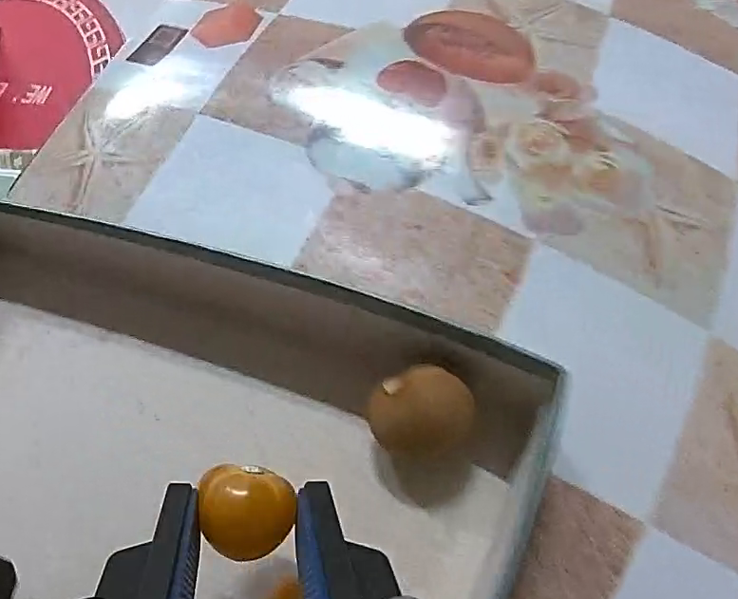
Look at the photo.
which farther the spot at (462, 449) vs the spot at (649, 84) - the spot at (649, 84)
the spot at (541, 185) range from camera - 187 millimetres
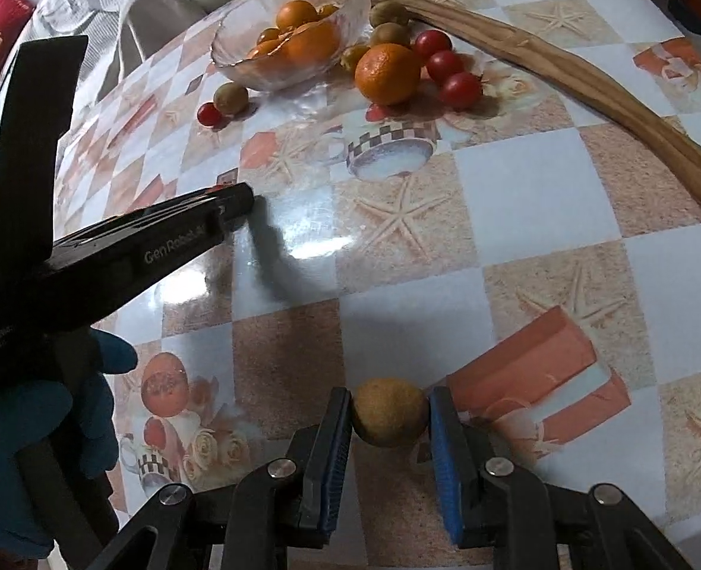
which farther the spot at (239, 418) vs the spot at (514, 387) - the spot at (239, 418)
the spot at (308, 176) range from camera - 200 millimetres
